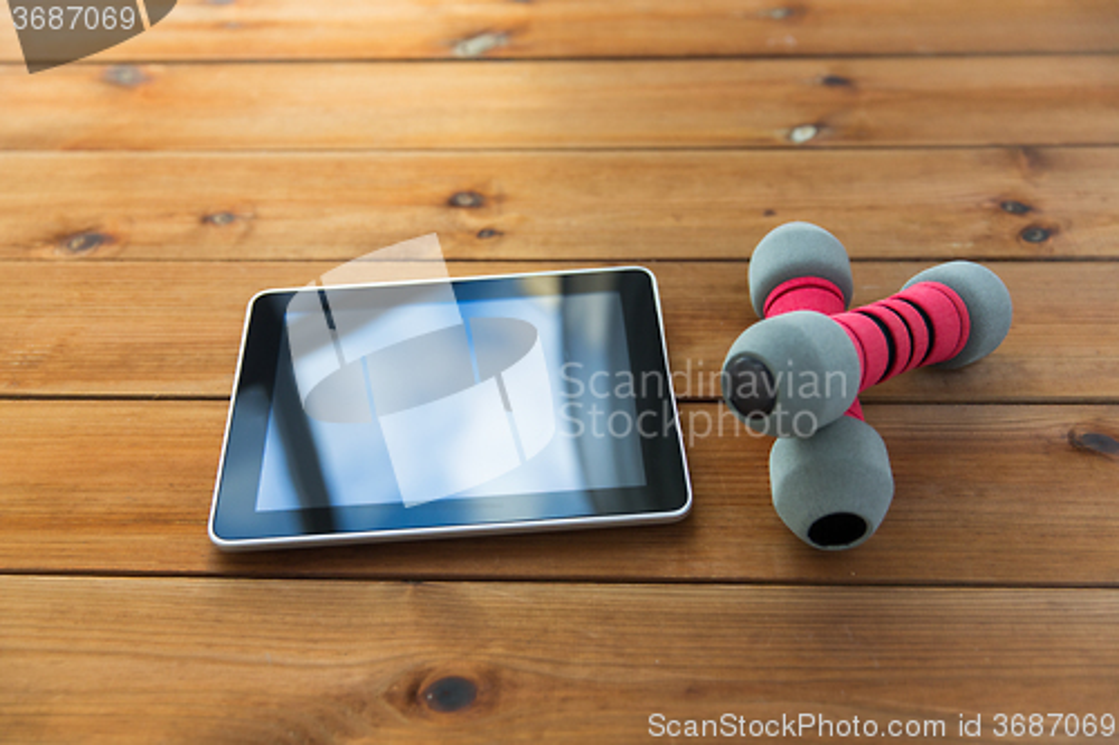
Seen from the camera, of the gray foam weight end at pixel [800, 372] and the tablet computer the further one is the tablet computer.
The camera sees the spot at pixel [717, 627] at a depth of 0.551 m.
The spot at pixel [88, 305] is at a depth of 0.697 m.
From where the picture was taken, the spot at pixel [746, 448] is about 0.611 m away.
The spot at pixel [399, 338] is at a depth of 0.642 m.
